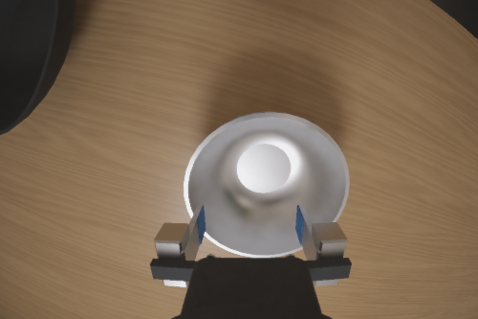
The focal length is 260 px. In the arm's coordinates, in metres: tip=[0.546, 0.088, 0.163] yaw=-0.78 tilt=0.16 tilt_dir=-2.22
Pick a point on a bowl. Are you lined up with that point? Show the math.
Bowl: pixel (265, 182)
Going straight down, the gripper lands at: (248, 169)
Error right in the image ~ 0.015 m
Error up in the image ~ -0.014 m
Image right, in the arm's axes = (cos(yaw), sin(yaw)) = (cos(-0.78), sin(-0.78)) = (0.711, -0.703)
Image up, in the arm's axes = (-sin(yaw), cos(yaw)) = (0.703, 0.711)
Move = error right * image right + error up * image up = 0.015 * (0.711, -0.703) + (-0.014) * (0.703, 0.711) = (0.001, -0.020) m
New position = tip + move = (0.546, 0.088) + (0.001, -0.020) = (0.547, 0.068) m
Distance to move = sqrt(0.001**2 + (-0.020)**2) = 0.02002 m
Lined up (within 0.02 m)? 0.02002 >= 0.02, so no
